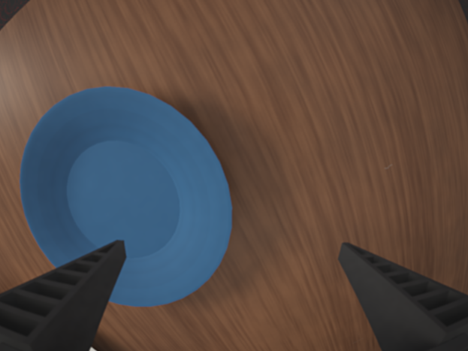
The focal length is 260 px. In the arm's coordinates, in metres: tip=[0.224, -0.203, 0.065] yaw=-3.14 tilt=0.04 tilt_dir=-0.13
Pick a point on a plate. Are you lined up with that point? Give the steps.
Plate: at (127, 192)
Going straight down, the gripper lands at: (234, 203)
Offset right in the image: about -0.076 m
Offset up in the image: about 0.007 m
Image right, in the arm's axes = (cos(yaw), sin(yaw)) = (cos(-3.14), sin(-3.14)) = (-1.000, -0.002)
Image up, in the arm's axes = (-sin(yaw), cos(yaw)) = (0.002, -1.000)
Move = offset right * image right + offset up * image up = -0.076 * (-1.000, -0.002) + 0.007 * (0.002, -1.000) = (0.076, -0.007) m
New position = tip + move = (0.224, -0.203) + (0.076, -0.007) = (0.300, -0.210) m
Length of the move = sqrt(0.076^2 + (-0.007)^2) = 0.076 m
Lined up (within 0.02 m)? 0.076 >= 0.02, so no
